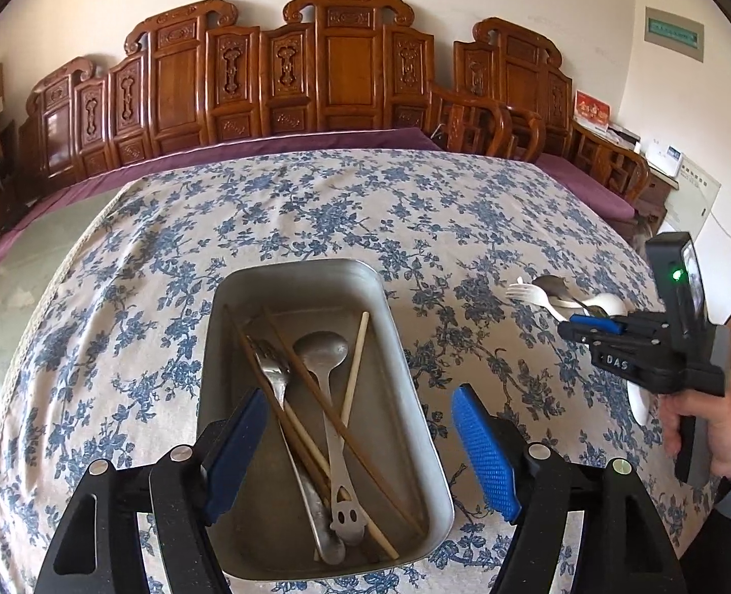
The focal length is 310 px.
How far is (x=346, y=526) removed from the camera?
0.140 meters

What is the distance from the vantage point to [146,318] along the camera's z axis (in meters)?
0.253

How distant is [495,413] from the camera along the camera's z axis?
211mm

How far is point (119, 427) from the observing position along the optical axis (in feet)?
0.565

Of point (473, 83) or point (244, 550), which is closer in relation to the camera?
point (244, 550)

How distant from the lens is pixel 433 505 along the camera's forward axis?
0.480 feet

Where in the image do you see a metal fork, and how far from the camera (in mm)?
(270, 365), 205 mm

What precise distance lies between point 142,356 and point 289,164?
1.420ft

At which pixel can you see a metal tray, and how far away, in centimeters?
(291, 269), 24.0 centimeters

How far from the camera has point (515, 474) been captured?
6.7cm

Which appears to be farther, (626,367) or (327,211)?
(327,211)

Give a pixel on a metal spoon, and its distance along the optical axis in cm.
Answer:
(321, 350), 23.8 cm

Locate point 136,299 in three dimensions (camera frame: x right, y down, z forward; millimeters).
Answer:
(-247, 0, 272)

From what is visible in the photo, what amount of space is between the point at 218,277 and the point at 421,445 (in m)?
0.253

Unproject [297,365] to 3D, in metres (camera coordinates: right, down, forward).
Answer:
(-0.049, 0.049, 0.218)

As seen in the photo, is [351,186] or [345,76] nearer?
[351,186]

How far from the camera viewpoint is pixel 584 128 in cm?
111.4

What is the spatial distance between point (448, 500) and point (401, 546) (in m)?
0.061

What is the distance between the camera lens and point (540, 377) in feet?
0.765

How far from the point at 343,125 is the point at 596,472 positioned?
1291 mm
